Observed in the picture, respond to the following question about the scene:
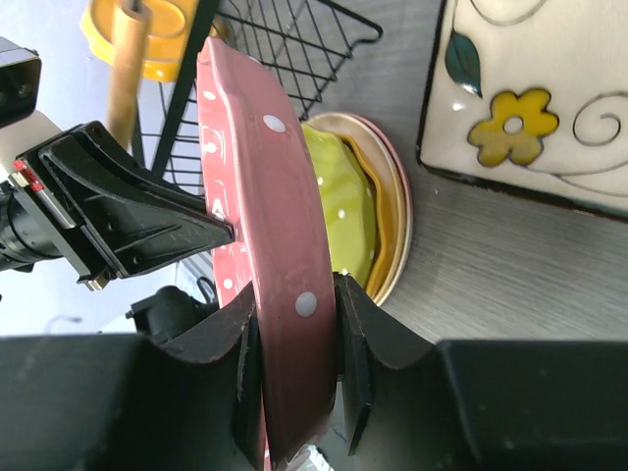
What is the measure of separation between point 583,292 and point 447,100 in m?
0.144

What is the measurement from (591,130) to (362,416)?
19.2cm

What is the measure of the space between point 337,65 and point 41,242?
0.985ft

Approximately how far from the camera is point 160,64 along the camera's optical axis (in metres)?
0.517

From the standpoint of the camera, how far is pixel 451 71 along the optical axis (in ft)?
0.793

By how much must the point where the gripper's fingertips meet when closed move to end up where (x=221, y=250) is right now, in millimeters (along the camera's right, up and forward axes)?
(-63, 7, 120)

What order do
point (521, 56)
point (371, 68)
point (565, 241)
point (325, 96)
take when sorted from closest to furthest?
point (521, 56) → point (565, 241) → point (371, 68) → point (325, 96)

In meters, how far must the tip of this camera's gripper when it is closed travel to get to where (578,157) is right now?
0.154

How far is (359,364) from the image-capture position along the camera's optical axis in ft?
0.252

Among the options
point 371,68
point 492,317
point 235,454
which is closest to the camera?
point 235,454

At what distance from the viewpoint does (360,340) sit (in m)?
0.082

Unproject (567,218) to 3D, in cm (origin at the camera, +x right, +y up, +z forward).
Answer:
(15.4, 1.0, 23.2)

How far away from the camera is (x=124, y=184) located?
246 mm

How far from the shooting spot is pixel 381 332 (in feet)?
0.284

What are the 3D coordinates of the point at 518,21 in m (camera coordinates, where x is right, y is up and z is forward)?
(0.114, 0.120, 0.213)

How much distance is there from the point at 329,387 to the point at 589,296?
196 millimetres

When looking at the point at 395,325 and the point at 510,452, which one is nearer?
the point at 510,452

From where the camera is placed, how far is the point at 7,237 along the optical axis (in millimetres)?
258

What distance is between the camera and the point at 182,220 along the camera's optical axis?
255 millimetres

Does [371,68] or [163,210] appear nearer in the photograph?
[163,210]

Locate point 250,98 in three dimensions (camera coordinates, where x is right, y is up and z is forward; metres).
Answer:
(-0.020, 0.042, 0.117)

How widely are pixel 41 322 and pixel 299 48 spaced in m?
0.660

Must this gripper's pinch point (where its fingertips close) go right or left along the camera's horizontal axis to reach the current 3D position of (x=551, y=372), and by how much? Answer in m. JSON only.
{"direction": "right", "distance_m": 0.023}

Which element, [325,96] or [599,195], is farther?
[325,96]

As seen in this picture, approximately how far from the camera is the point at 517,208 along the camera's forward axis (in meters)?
0.256

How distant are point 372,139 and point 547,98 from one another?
0.476 ft

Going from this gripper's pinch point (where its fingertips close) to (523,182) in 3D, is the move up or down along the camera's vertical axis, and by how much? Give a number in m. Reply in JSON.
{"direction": "up", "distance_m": 0.047}
